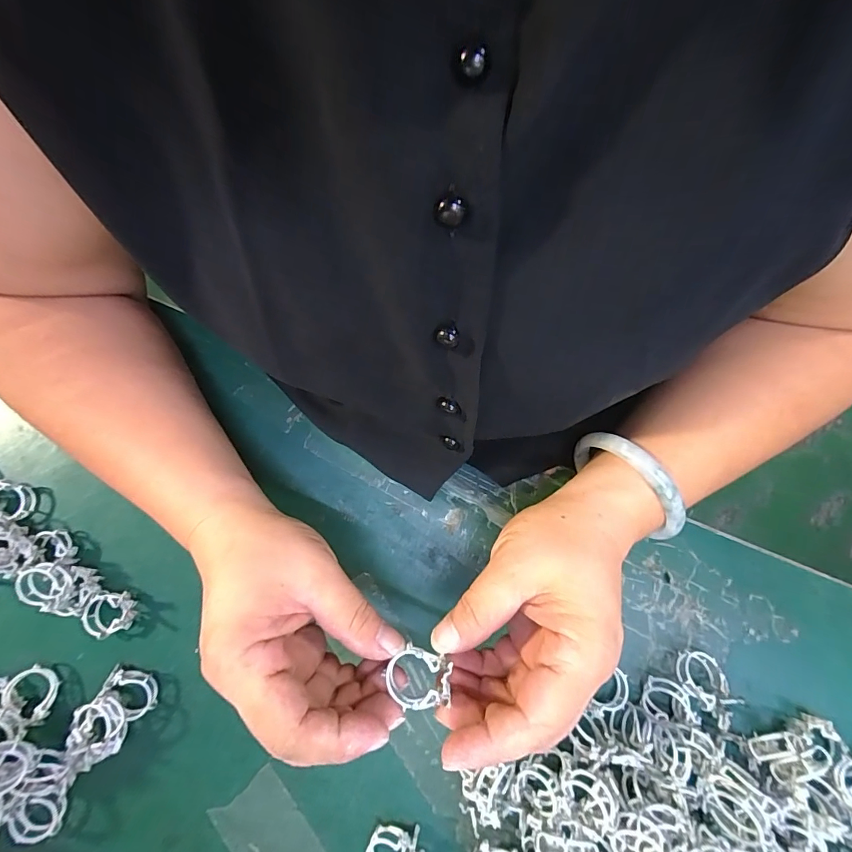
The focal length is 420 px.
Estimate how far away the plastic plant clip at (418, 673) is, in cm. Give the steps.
Edge pixels: (383, 674), (451, 674)
Physical span ≈ 3.1 cm
Apparent span = 451 − 383 = 68 px
Distance = focal length × physical span ÷ apparent span = 420 × 3.1 ÷ 68 = 19.1 cm
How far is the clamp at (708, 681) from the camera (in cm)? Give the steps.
Edge pixels: (686, 649), (724, 707)
Physical span ≈ 4.0 cm
Apparent span = √((724 − 686)² + (707 − 649)²) = 69 px
Distance = focal length × physical span ÷ apparent span = 420 × 4.0 ÷ 69 = 24.3 cm
